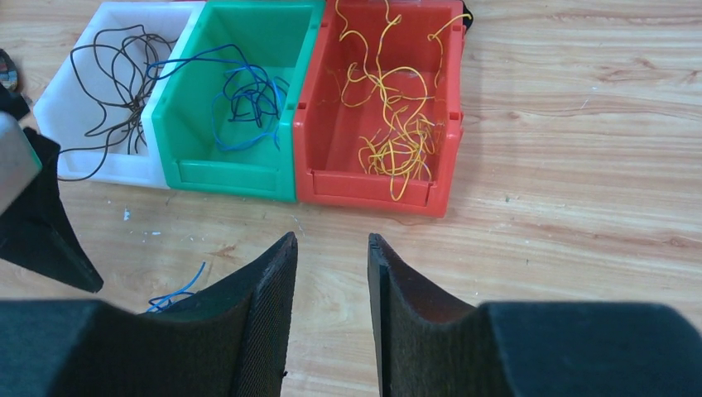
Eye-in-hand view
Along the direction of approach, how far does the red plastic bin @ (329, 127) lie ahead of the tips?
About 181 mm.
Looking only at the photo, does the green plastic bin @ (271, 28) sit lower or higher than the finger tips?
Higher.
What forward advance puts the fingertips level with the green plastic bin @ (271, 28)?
About 270 mm.
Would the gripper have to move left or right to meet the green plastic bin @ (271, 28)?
Left.
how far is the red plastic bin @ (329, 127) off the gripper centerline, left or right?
11 mm to the left.
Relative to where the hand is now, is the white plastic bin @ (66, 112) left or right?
Left.
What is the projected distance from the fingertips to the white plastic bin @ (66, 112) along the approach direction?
About 191 mm.
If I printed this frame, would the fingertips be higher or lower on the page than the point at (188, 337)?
Higher.
